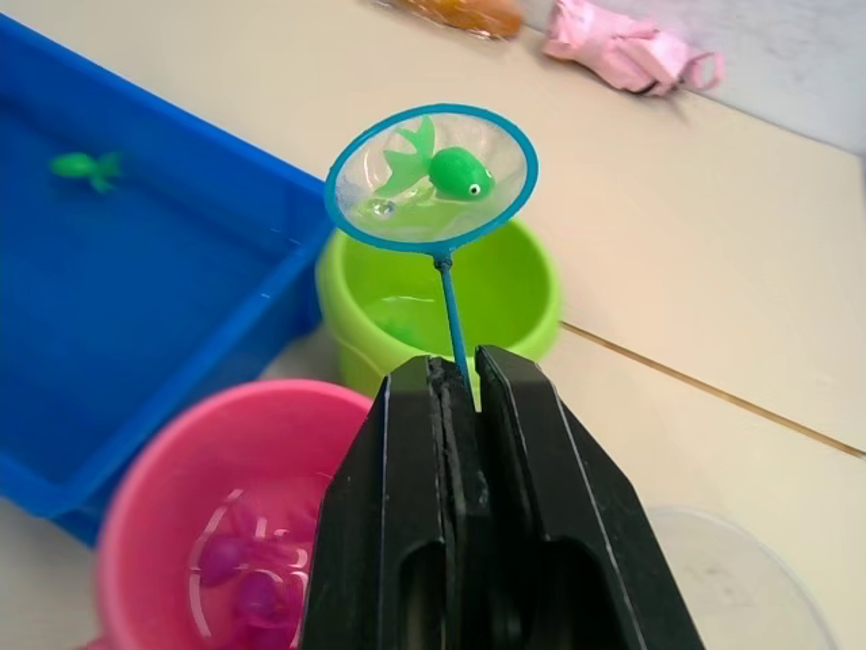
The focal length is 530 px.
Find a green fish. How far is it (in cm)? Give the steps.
Position in the image: (459, 172)
Edges: (385, 156), (478, 160)
Size in the image = √((478 - 385)² + (160 - 156)²) = 93 px
Real size ≈ 3.4 cm
Distance from the camera = focal length × real size / size in the image = 530 × 3.4 / 93 = 19.4 cm
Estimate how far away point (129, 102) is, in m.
0.284
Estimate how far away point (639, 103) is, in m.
0.552
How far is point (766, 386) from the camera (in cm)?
35.2
